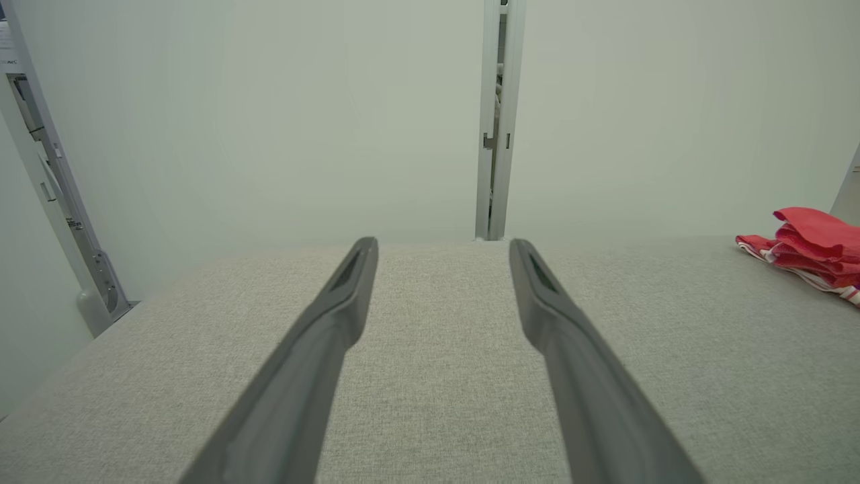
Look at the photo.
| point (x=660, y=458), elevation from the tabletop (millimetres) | 181 |
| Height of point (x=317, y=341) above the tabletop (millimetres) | 185 |
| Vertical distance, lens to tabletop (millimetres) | 236 |
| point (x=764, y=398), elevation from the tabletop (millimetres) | 0 |
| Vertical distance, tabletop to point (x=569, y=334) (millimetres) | 182 |
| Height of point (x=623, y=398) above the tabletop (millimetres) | 181 |
